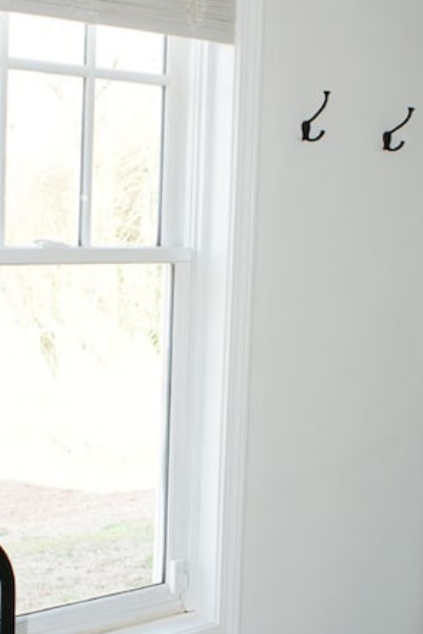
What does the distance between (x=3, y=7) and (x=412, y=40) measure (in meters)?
1.25

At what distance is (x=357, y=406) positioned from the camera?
323cm

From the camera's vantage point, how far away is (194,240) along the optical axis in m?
2.92

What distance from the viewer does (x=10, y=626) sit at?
1.97m

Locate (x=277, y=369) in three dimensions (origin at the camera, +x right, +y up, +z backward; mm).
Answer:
(162, -129, -3013)

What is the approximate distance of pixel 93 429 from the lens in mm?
2821

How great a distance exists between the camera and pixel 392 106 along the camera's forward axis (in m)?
3.22

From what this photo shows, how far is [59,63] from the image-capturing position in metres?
2.63

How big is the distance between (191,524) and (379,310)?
30.3 inches

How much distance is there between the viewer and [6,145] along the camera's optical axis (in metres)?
2.57

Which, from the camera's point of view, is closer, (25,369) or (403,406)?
(25,369)

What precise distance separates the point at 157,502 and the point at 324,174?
2.98ft

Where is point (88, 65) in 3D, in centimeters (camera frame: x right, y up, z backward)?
(-26, 54, -269)

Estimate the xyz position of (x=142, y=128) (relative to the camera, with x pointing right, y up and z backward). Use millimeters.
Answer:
(-155, 425, -2816)

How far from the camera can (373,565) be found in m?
3.33

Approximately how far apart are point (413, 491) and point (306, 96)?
1.16 meters

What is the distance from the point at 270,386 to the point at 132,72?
2.67ft

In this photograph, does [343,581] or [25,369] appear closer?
[25,369]

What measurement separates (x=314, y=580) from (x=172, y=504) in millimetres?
483

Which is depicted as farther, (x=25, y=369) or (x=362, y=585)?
(x=362, y=585)

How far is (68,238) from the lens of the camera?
2.69 m
